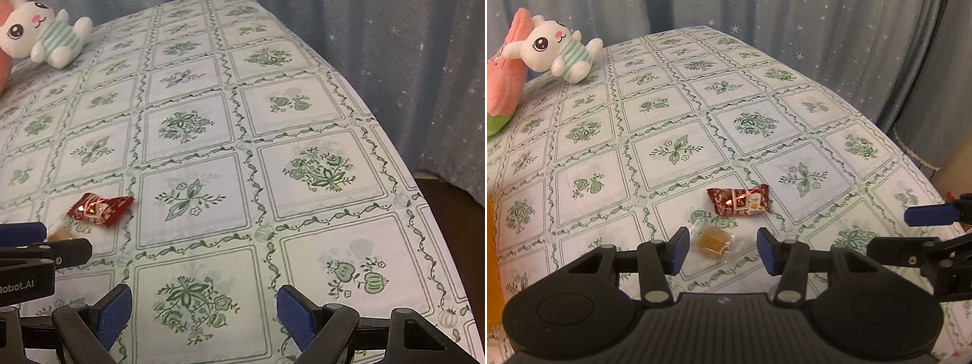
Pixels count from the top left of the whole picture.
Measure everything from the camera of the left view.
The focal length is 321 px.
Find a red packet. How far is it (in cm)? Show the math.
Pixel: (100, 210)
Opposite edges: (98, 225), (101, 197)
Size in pixels = sqrt((101 - 98)^2 + (225 - 197)^2) = 28 px
True size ≈ 2.2 cm
Depth = focal length * true size / size in pixels = 321 * 2.2 / 28 = 25.2 cm
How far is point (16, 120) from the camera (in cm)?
41.5
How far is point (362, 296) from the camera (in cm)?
16.8
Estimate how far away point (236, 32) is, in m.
0.39
